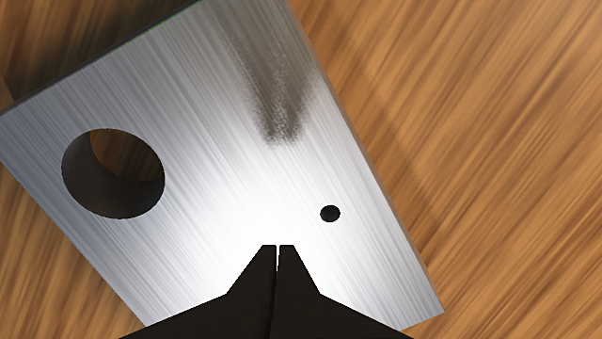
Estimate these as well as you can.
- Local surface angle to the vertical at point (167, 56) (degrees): 90
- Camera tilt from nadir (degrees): 26
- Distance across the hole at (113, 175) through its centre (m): 0.038
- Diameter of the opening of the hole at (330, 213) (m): 0.008
